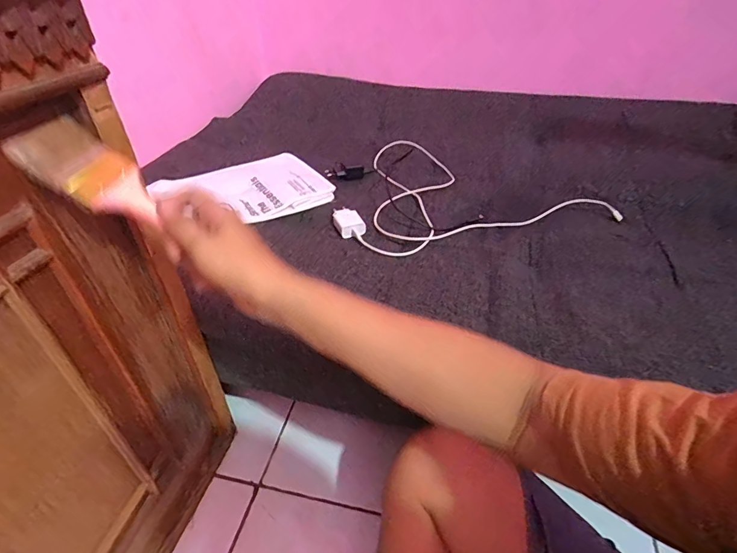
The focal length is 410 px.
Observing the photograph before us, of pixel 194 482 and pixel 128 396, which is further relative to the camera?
pixel 194 482

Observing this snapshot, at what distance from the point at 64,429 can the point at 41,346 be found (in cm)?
9.8

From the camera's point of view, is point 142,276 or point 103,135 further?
point 142,276

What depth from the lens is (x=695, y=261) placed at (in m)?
0.672

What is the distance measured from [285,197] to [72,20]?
444 millimetres

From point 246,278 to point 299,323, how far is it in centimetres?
5.9

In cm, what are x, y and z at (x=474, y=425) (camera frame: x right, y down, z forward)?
(9.1, 12.8, 35.5)

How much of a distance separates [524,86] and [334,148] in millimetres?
612

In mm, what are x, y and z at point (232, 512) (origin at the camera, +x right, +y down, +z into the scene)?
(-217, 375, 654)

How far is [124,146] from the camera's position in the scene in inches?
16.33

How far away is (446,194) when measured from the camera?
0.798 metres

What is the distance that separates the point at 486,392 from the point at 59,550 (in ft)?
1.506

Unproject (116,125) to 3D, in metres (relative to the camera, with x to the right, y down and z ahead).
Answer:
(-0.248, -0.149, 0.405)

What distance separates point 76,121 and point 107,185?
7.3 centimetres

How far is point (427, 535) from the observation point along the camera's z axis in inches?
18.21

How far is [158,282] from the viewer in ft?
1.676

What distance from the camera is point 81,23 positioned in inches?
13.90

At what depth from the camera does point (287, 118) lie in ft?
3.460

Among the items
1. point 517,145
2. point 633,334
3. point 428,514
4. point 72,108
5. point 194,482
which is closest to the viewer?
point 72,108

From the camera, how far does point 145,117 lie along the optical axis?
102.8cm

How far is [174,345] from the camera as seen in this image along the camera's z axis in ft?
1.844

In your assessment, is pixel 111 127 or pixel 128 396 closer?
pixel 111 127

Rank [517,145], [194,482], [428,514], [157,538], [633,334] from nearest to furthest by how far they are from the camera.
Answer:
[428,514] < [633,334] < [157,538] < [194,482] < [517,145]
